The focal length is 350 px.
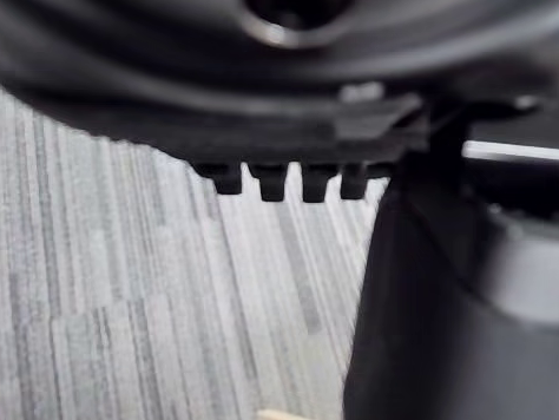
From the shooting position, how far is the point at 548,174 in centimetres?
4.1

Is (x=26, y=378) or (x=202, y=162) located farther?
(x=26, y=378)

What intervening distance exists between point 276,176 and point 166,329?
0.420 m

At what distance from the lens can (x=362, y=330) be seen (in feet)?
0.237

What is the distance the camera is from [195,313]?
49.0 cm

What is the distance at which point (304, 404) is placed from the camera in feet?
1.717

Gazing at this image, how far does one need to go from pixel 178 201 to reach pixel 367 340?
1.605 feet

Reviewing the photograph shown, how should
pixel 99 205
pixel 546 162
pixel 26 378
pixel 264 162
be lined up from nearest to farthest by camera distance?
pixel 546 162 → pixel 264 162 → pixel 26 378 → pixel 99 205

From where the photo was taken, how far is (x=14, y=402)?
384 mm

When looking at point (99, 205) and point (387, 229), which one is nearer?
point (387, 229)

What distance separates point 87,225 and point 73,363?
6.35 inches

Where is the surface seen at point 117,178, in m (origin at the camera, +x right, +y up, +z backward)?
(-0.222, 0.042, -0.492)

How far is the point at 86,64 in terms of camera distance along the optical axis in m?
0.045

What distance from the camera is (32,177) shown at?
447 millimetres

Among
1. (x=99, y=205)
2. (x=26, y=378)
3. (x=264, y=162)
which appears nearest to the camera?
(x=264, y=162)

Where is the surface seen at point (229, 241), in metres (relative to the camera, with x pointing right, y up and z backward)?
(-0.076, -0.049, -0.542)

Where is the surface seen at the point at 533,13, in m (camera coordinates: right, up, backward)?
(0.029, 0.022, -0.038)

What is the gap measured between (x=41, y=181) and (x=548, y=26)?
0.525 metres

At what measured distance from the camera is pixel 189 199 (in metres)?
0.531

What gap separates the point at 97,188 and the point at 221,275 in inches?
8.06

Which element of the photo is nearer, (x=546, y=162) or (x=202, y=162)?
(x=546, y=162)

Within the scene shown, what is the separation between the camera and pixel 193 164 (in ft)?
0.311

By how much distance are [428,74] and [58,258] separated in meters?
0.490
